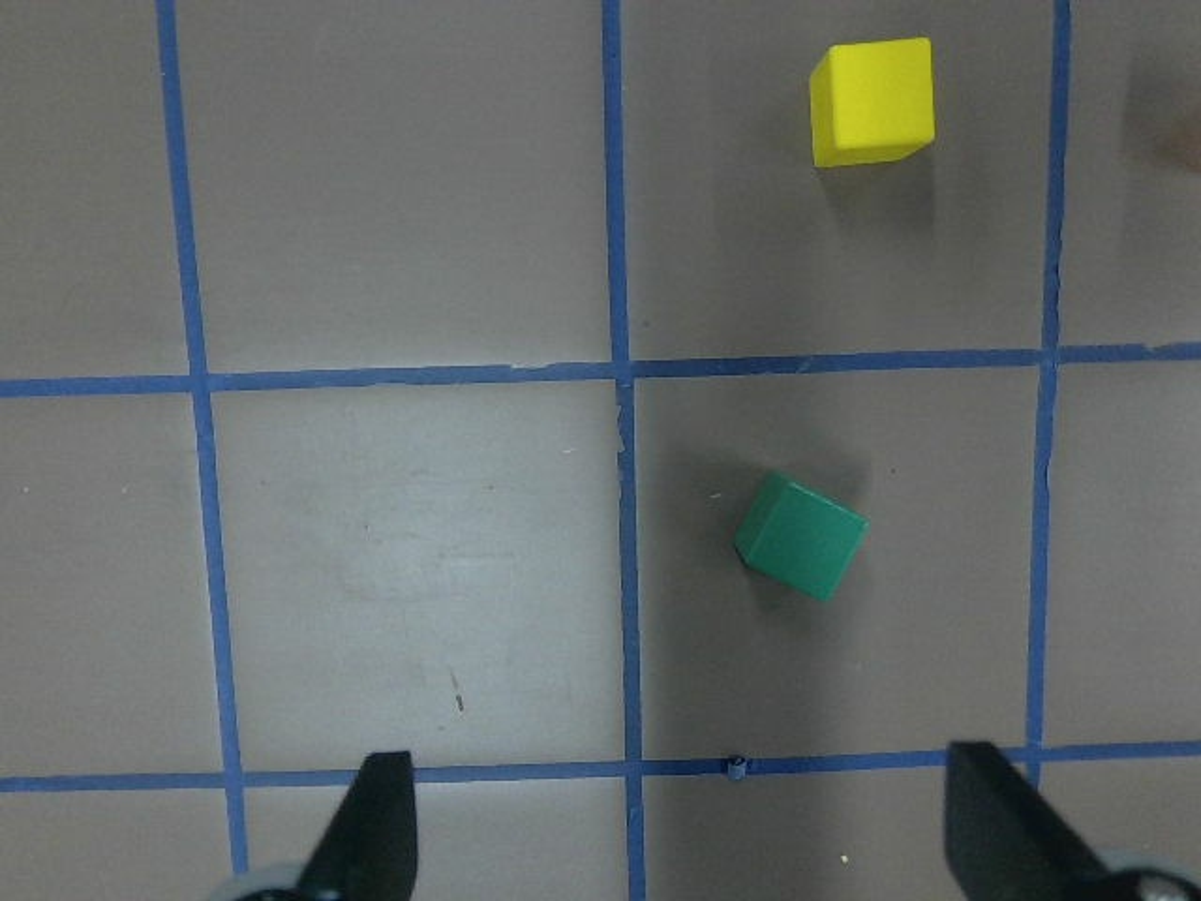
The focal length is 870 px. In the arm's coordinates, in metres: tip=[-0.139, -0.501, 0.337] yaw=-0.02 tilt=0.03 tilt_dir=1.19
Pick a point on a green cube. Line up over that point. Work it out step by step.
Green cube: pixel (800, 537)
Where the gripper would land: (625, 504)
Error right in the image ≈ 0.089 m
Error up in the image ≈ -0.012 m
Image right, in the arm's axes = (cos(yaw), sin(yaw)) = (cos(-0.02), sin(-0.02)) = (1.000, -0.020)
Image up, in the arm's axes = (-sin(yaw), cos(yaw)) = (0.020, 1.000)
Move = error right × image right + error up × image up = 0.089 × (1.000, -0.020) + (-0.012) × (0.020, 1.000) = (0.089, -0.014) m
Goal = tip + move = (-0.139, -0.501) + (0.089, -0.014) = (-0.050, -0.515) m
Length of the move = √(0.089² + (-0.014)²) = 0.090 m
Lined up already (within 0.02 m)? 0.090 ≥ 0.02, so no
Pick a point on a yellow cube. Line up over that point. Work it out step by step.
Yellow cube: pixel (871, 100)
Where the gripper would land: (625, 504)
Error right in the image ≈ 0.124 m
Error up in the image ≈ 0.206 m
Image right, in the arm's axes = (cos(yaw), sin(yaw)) = (cos(-0.02), sin(-0.02)) = (1.000, -0.020)
Image up, in the arm's axes = (-sin(yaw), cos(yaw)) = (0.020, 1.000)
Move = error right × image right + error up × image up = 0.124 × (1.000, -0.020) + 0.206 × (0.020, 1.000) = (0.128, 0.204) m
Goal = tip + move = (-0.139, -0.501) + (0.128, 0.204) = (-0.011, -0.297) m
Length of the move = √(0.128² + 0.204²) = 0.241 m
Lined up already (within 0.02 m)? 0.241 ≥ 0.02, so no
